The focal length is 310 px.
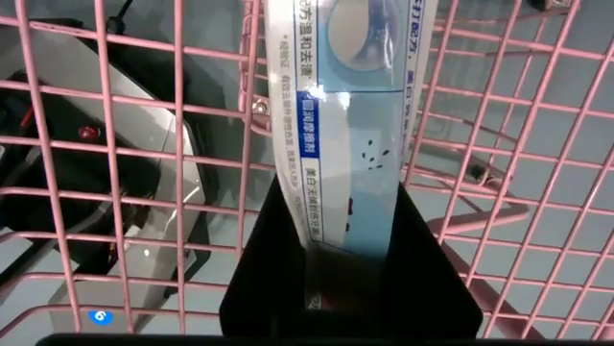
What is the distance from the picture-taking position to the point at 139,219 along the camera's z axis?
592 mm

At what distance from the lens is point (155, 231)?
595mm

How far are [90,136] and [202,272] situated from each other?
1.184 feet

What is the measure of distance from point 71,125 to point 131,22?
0.215m

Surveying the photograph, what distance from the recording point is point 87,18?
529 millimetres

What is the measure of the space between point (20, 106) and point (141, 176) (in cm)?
21.6

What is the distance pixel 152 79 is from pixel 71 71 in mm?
116

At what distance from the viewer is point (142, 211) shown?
23.28 inches

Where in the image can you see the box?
(350, 144)

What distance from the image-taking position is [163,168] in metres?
0.556

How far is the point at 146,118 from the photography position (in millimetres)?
523

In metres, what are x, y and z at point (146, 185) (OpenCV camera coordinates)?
(-0.291, 0.024, 0.558)

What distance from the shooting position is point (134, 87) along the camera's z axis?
0.500 m

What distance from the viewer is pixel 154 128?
0.529 metres

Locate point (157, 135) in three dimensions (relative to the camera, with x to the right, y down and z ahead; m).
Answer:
(-0.259, -0.062, 0.534)
